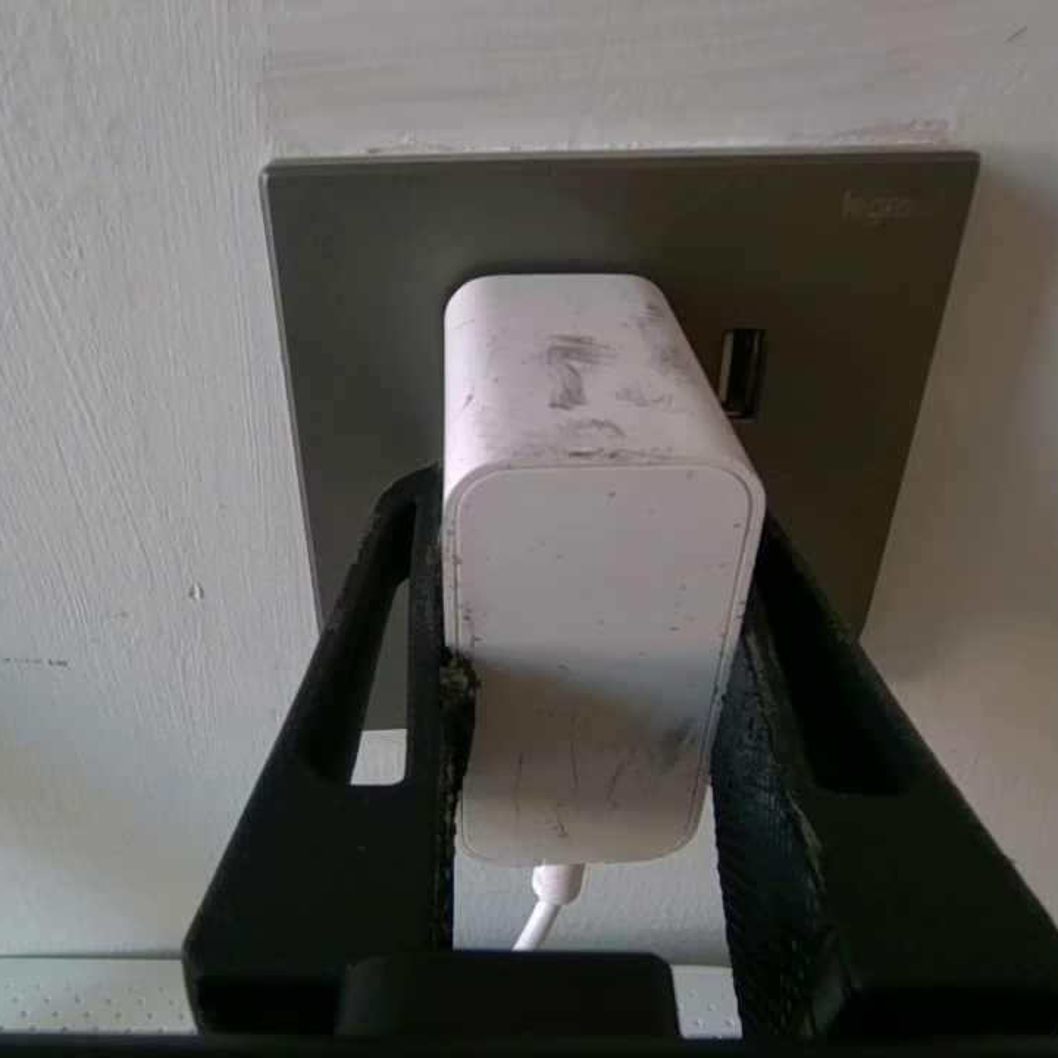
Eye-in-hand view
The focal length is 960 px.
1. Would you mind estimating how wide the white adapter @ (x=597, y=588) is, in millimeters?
approx. 30 millimeters
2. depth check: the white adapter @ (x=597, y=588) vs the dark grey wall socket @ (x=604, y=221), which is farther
the dark grey wall socket
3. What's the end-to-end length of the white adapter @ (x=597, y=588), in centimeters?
approx. 7.1 centimeters
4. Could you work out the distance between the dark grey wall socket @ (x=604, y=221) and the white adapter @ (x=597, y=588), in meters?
approx. 0.049 meters
